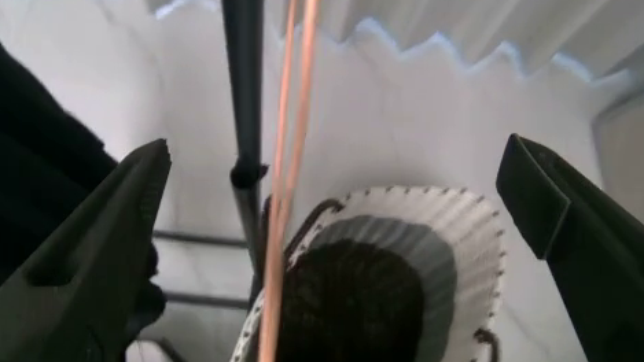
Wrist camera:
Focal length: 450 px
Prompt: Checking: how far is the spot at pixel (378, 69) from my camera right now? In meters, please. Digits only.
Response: 1.30

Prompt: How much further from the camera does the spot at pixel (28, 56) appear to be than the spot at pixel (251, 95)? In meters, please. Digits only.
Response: 0.90

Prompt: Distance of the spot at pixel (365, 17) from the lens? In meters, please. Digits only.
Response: 1.25

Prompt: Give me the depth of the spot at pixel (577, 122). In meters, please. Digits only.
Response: 1.34

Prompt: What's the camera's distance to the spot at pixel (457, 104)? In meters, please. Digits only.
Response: 1.30

